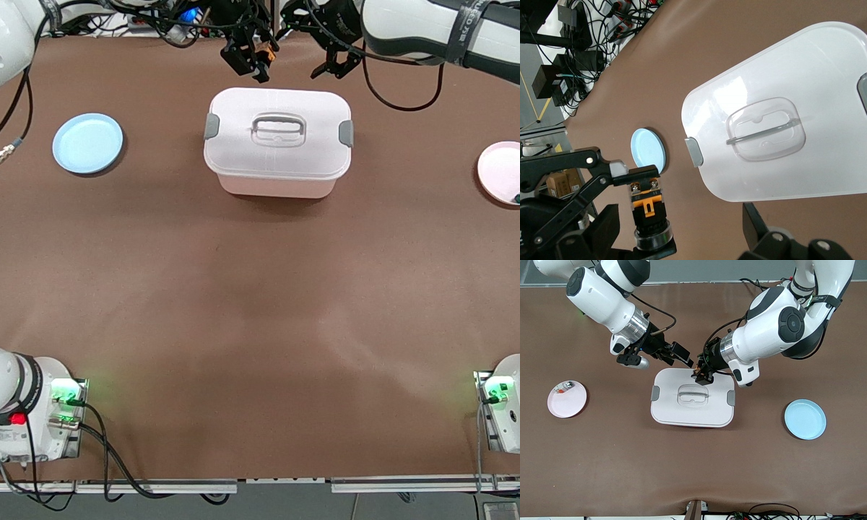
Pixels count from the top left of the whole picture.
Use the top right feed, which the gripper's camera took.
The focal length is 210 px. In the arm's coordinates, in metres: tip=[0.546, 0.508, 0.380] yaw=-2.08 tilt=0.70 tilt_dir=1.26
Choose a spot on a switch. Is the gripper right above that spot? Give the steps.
Switch: at (648, 208)
Spot straight below the gripper: (776, 140)
Gap right in the picture ≈ -0.107 m
Gap up in the picture ≈ -0.073 m
Picture right, in the arm's axes = (cos(yaw), sin(yaw)) = (cos(-2.08), sin(-2.08)) = (-0.487, -0.873)
Picture up, in the arm's axes = (-sin(yaw), cos(yaw)) = (0.873, -0.487)
Move = gap right * picture right + gap up * picture up = -0.107 * (-0.487, -0.873) + (-0.073) * (0.873, -0.487) = (-0.012, 0.129) m
New position = tip + move = (0.546, 0.508) + (-0.012, 0.129) = (0.534, 0.637) m
Distance to move = sqrt((-0.012)^2 + 0.129^2) = 0.130 m
Lined up (within 0.02 m)? 0.130 >= 0.02, so no
